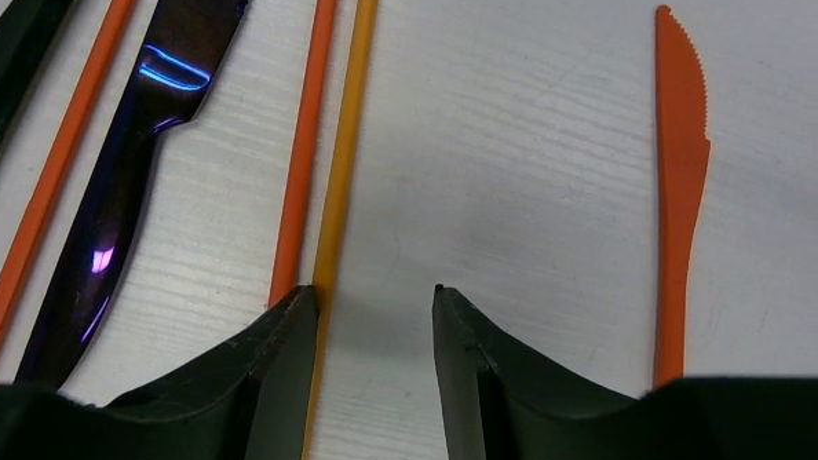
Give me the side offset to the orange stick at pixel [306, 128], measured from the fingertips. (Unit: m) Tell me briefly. Maybe 0.018 m left.
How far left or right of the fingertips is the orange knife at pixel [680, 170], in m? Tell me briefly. Roughly 0.085 m right.
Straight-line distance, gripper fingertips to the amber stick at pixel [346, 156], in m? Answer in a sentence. Distance is 0.039 m.
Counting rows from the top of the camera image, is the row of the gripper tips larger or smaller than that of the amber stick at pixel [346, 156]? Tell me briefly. The row number is larger for the gripper tips.
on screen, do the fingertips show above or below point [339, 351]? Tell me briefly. The fingertips appear above point [339, 351] in the photo.
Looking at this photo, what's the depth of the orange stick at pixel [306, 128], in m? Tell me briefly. Somewhere near 0.143 m.
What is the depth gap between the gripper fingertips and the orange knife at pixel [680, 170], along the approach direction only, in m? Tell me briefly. 0.027 m.
